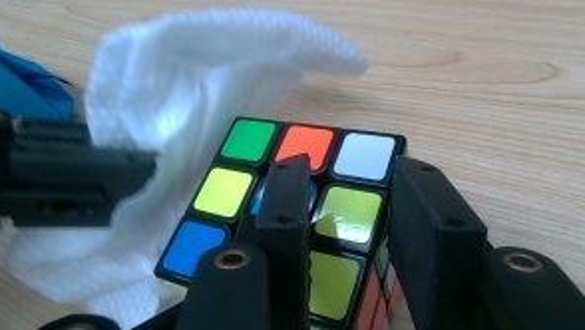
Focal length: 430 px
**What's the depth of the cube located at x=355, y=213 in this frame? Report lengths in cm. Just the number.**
9.2

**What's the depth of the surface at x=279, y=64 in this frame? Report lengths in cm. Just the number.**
14.9

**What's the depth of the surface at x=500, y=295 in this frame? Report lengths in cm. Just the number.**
6.2

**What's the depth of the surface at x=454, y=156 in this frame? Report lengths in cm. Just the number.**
17.5

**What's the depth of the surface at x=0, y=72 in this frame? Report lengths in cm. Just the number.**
21.5

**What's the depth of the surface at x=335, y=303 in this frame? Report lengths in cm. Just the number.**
8.2

